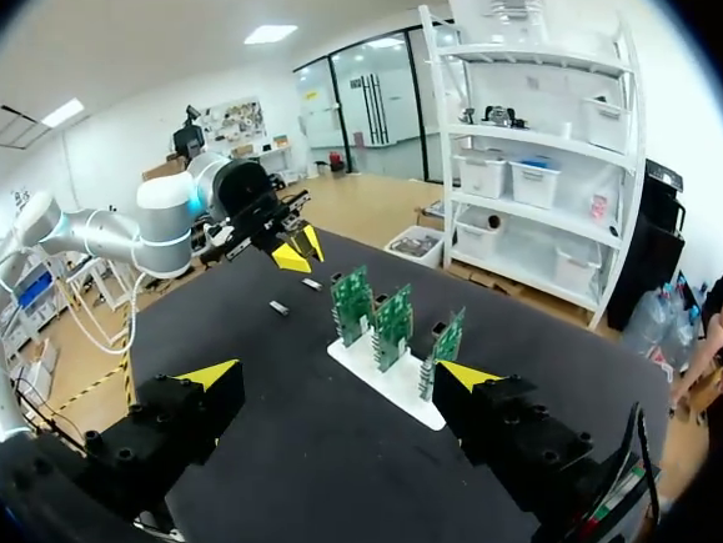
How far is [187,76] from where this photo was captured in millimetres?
2461

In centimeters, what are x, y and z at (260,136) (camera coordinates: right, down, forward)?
(-165.2, -225.5, 374.0)

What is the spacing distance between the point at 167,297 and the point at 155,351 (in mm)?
225

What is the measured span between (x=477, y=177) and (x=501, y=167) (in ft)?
0.52

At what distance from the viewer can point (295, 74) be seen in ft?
12.07

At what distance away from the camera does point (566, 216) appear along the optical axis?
107.6cm

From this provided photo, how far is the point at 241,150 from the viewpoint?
141.09 inches

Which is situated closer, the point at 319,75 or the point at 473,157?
the point at 473,157

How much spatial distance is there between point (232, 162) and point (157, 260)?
0.758 feet

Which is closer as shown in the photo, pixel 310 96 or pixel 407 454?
pixel 407 454

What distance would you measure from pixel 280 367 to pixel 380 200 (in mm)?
2824

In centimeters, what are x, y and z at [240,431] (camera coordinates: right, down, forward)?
(-17.4, 23.6, 30.4)

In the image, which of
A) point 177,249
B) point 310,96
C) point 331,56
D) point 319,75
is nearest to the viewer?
point 177,249

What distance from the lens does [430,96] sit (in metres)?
2.75

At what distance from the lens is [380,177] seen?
150.13 inches

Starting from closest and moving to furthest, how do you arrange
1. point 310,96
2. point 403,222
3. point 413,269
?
point 413,269, point 403,222, point 310,96

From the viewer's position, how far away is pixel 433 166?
11.038 ft

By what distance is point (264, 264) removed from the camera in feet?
2.31

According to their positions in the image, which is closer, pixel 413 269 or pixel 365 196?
pixel 413 269

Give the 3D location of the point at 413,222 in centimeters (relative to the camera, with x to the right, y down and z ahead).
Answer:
(50.1, -46.2, 244.9)

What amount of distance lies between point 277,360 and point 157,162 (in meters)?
3.99

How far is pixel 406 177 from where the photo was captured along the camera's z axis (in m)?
3.76

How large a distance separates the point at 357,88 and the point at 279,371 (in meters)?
4.14
